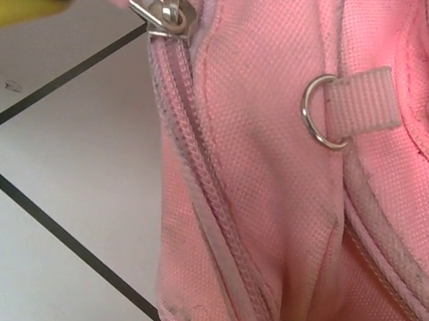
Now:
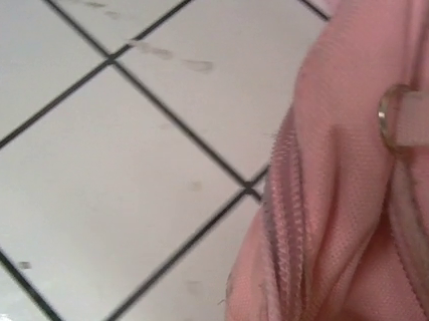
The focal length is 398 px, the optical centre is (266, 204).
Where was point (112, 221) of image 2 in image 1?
out of view
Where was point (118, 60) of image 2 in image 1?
out of view
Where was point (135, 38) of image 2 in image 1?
out of view
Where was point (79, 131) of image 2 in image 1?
out of view
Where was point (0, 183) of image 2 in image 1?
out of view
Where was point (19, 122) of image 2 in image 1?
out of view
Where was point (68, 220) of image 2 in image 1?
out of view
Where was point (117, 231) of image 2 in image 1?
out of view
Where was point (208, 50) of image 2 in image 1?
out of view
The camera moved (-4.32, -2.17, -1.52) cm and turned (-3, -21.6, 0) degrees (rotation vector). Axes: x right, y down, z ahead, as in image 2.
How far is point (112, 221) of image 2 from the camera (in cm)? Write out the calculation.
Same point in image 1: out of view, so can't triangulate
Estimated depth ≈ 18.0 cm
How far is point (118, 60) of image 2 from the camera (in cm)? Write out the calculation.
Same point in image 1: out of view, so can't triangulate
Estimated depth ≈ 20.3 cm
